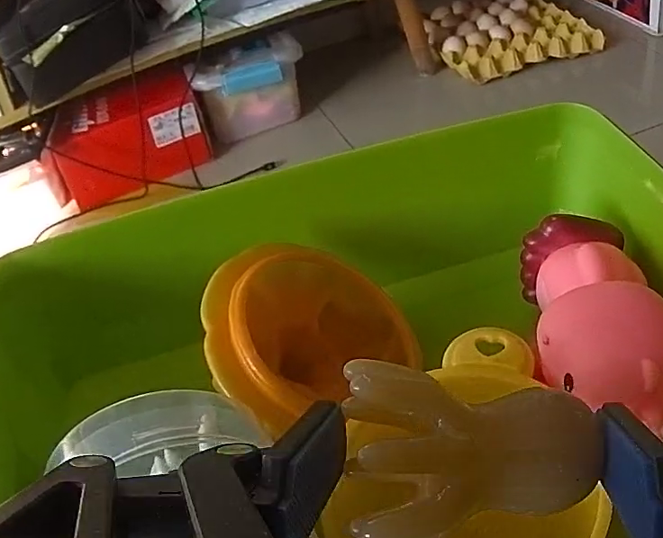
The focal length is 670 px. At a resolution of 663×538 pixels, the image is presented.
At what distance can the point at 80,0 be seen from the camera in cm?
79.0

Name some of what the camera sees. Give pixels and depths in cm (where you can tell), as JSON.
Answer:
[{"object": "bright green plastic bin", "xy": [467, 188], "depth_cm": 26.3}, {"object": "clear domed plastic cup", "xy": [152, 422]}]

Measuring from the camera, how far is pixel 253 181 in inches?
9.53

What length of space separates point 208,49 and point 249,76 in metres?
0.08

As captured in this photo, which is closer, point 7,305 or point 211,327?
point 211,327

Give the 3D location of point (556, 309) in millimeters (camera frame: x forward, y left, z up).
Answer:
(193, -67, -12)

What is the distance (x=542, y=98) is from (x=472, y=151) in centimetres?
83.2

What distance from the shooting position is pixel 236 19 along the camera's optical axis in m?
0.89

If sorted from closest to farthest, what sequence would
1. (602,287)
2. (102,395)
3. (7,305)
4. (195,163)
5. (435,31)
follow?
1. (602,287)
2. (7,305)
3. (102,395)
4. (195,163)
5. (435,31)

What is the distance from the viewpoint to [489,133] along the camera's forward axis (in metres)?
0.25

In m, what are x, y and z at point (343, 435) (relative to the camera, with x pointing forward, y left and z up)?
(0.139, -0.002, -0.035)

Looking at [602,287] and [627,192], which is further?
[627,192]

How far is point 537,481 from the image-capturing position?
0.12 meters

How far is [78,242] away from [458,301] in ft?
0.50

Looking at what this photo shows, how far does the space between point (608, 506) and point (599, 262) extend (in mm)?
86

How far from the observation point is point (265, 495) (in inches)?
4.11

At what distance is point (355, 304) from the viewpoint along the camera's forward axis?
0.24 m

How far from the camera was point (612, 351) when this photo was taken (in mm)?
176
